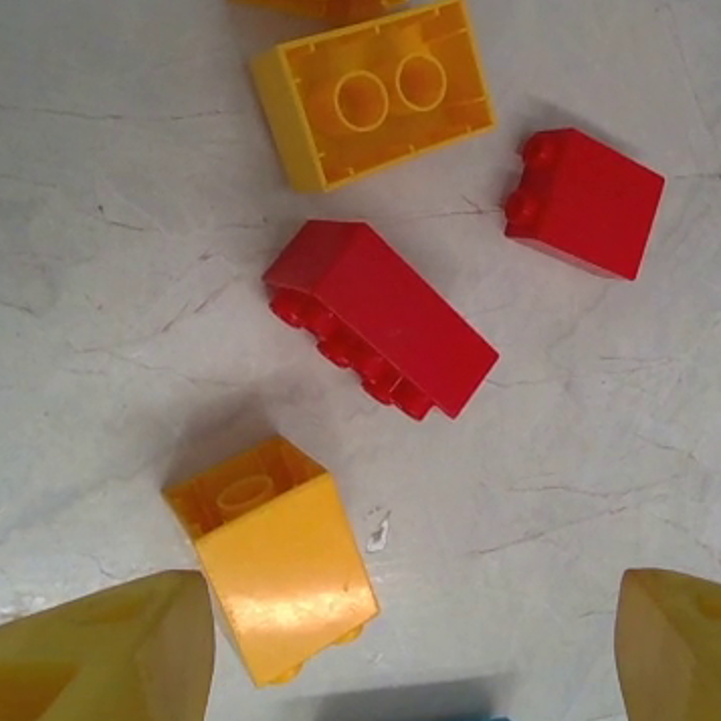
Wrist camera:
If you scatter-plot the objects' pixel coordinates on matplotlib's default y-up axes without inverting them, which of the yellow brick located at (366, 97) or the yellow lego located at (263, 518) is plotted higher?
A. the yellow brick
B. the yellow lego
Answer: B
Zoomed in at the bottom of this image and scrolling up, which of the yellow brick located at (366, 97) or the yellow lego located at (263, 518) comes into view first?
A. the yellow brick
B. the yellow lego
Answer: B
